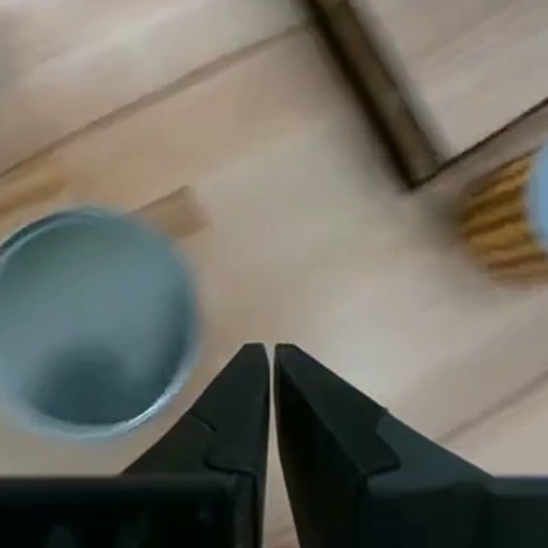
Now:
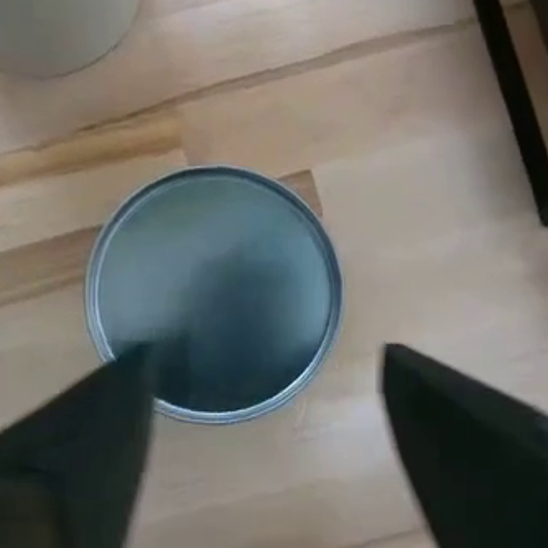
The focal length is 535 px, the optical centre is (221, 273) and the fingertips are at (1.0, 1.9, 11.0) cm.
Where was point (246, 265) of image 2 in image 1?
[113, 296]
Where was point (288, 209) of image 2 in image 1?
[136, 238]
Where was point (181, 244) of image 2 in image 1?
[53, 287]
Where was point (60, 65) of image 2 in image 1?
out of view
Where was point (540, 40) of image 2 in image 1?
[360, 37]
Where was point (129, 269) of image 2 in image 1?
[12, 320]
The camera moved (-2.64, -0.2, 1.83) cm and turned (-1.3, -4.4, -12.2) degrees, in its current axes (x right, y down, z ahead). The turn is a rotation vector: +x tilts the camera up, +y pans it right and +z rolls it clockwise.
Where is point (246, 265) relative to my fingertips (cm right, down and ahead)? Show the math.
Same point in image 1: (113, 296)
Lens distortion: small
Corrected for the turn = (113, 296) rotated by (1.3, 4.4, 12.2) degrees = (154, 265)
Disparity in x = 154 − 246 = -92 px
Pixels from centre = 154 − 221 = -67 px
Depth = (focal length × move right − pixels from centre × move ahead) ÷ disparity = (535 × (-2.64) − (-67) × 1.83) ÷ (-92) = (-1412.4 − (-122.61)) ÷ (-92) = -1289.79 ÷ (-92) = 14.0 cm
Right of the camera = (x − centre x) × depth ÷ focal length = (246 − 221) × 14.0 ÷ 535 = 0.7 cm
Down from the camera = (y − centre y) × depth ÷ focal length = (265 − 273) × 14.0 ÷ 535 = -0.2 cm
Offset = (right, down, depth) − fingertips = (0.7, -0.2, 14.0) − (1.0, 1.9, 11.0) = (-0.3, -2.1, 3.0) cm
Between the fingers? no
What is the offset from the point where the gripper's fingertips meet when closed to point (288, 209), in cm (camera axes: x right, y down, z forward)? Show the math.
Same point in image 1: (136, 238)
Lens distortion: small
Corrected for the turn = (136, 238) rotated by (1.3, 4.4, 12.2) degrees = (188, 213)
Disparity in x = 188 − 288 = -100 px
Pixels from centre = 188 − 221 = -33 px
Depth = (focal length × move right − pixels from centre × move ahead) ÷ disparity = (535 × (-2.64) − (-33) × 1.83) ÷ (-100) = (-1412.4 − (-60.39)) ÷ (-100) = -1352.01 ÷ (-100) = 13.5 cm
Right of the camera = (x − centre x) × depth ÷ focal length = (288 − 221) × 13.5 ÷ 535 = 1.7 cm
Down from the camera = (y − centre y) × depth ÷ focal length = (209 − 273) × 13.5 ÷ 535 = -1.6 cm
Offset = (right, down, depth) − fingertips = (1.7, -1.6, 13.5) − (1.0, 1.9, 11.0) = (0.7, -3.5, 2.5) cm
Between the fingers? no
